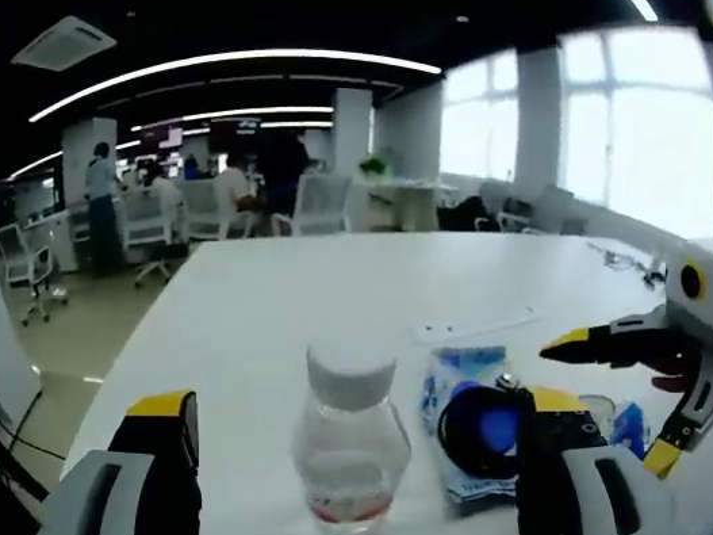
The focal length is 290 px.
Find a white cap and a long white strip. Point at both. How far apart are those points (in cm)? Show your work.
White cap: pixel (351, 374), depth ~ 9.3 cm
Long white strip: pixel (317, 53), depth ~ 314.7 cm
Difference across the image ~ 310.9 cm
Depth difference = 314.7 - 9.3 = 305.4 cm
Straight-line distance = sqrt(difference across the image**2 + depth difference**2) = sqrt(310.9**2 + 305.4**2) = 435.8 cm
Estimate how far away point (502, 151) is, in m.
2.920
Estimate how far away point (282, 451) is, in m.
0.222
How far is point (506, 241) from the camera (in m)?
0.953
